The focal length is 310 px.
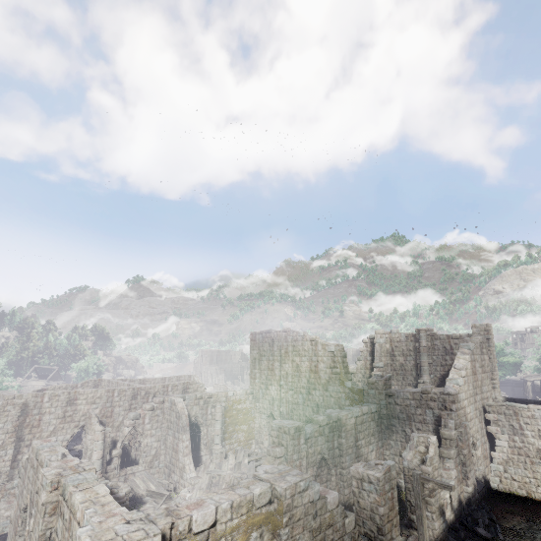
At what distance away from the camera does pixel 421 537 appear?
11.5 m

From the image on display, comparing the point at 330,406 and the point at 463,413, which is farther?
the point at 330,406

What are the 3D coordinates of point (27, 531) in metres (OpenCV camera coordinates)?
(-9.03, 9.81, 11.57)

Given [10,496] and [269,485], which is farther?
[10,496]

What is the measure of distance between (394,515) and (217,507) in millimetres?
8616

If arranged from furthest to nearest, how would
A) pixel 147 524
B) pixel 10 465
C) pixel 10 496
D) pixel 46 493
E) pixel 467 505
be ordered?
pixel 10 465, pixel 10 496, pixel 467 505, pixel 46 493, pixel 147 524

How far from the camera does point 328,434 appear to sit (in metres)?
18.0

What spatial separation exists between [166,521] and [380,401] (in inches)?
752

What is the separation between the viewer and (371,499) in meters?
11.9

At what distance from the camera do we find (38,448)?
1257cm

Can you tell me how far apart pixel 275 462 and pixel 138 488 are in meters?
12.8

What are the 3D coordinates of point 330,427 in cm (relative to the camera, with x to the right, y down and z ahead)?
(357, 947, 1827)

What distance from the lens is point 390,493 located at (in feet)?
39.8

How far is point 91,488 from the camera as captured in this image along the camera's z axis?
8450 mm

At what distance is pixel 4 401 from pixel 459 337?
36.3 m

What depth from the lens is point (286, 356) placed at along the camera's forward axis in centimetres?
3000

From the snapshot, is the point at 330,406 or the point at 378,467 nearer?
the point at 378,467

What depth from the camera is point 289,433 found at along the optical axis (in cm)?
1566

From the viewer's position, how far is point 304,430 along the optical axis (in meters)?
16.4

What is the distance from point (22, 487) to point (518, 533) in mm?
24460

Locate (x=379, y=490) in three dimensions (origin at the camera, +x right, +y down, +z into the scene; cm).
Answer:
(422, 860, 1176)

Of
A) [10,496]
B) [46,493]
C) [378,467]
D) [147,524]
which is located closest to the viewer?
[147,524]

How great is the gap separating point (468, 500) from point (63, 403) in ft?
94.0
